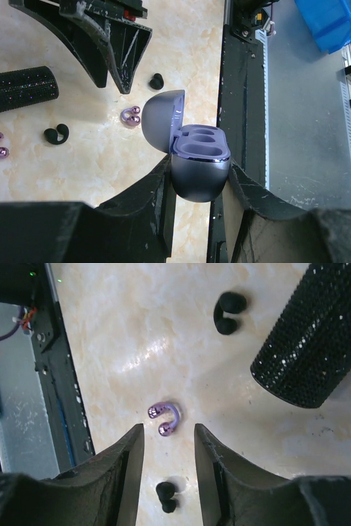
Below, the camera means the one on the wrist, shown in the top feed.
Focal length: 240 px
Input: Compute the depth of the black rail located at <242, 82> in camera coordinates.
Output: 48.3 centimeters.
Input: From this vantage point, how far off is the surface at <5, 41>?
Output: 30.0 centimeters.
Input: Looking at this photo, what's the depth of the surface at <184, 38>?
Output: 44.0 centimeters.
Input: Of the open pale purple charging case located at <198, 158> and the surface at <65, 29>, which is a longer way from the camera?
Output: The surface at <65, 29>.
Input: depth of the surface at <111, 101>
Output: 34.3 centimeters.
